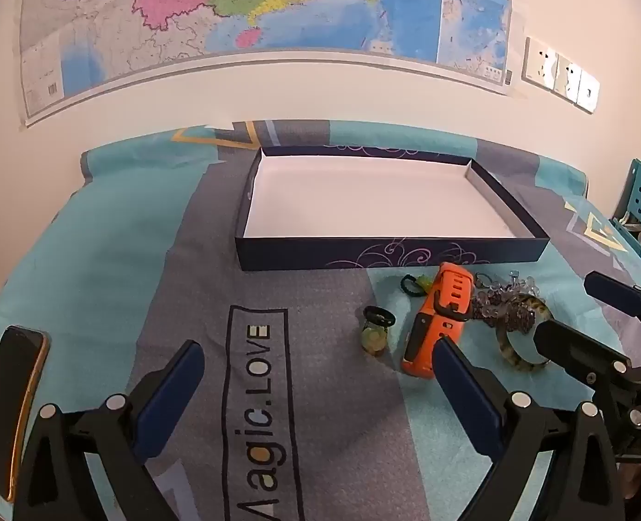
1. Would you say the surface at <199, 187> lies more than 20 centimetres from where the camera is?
Yes.
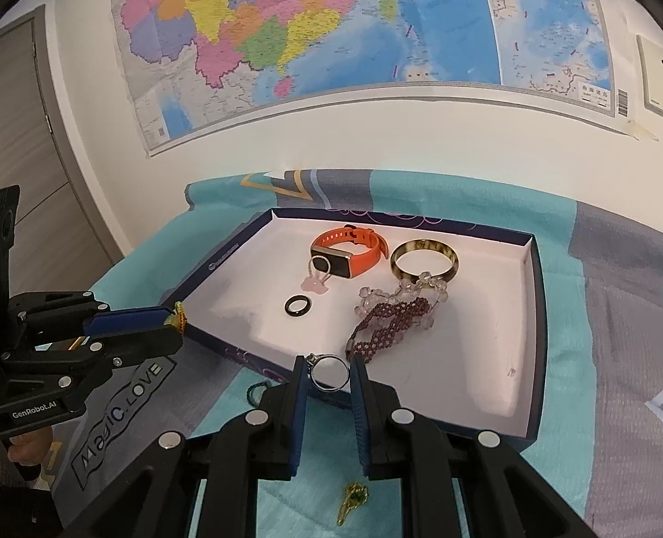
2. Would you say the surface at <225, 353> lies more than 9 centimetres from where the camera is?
Yes.
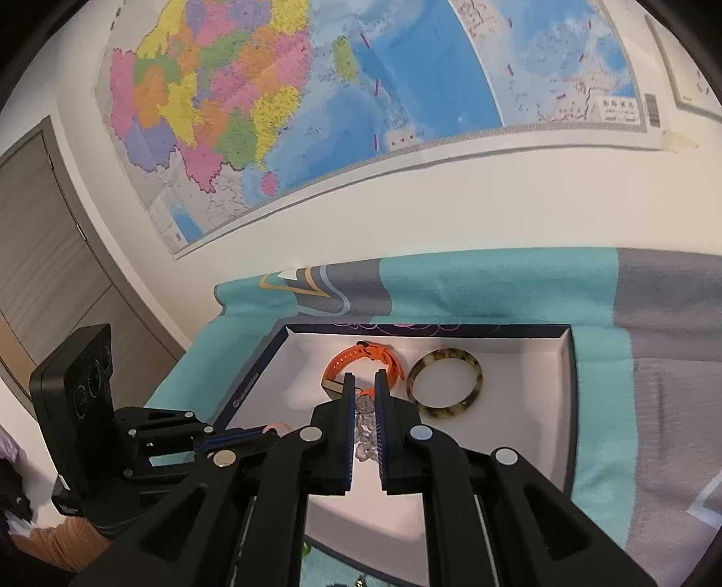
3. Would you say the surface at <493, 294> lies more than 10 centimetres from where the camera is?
Yes.
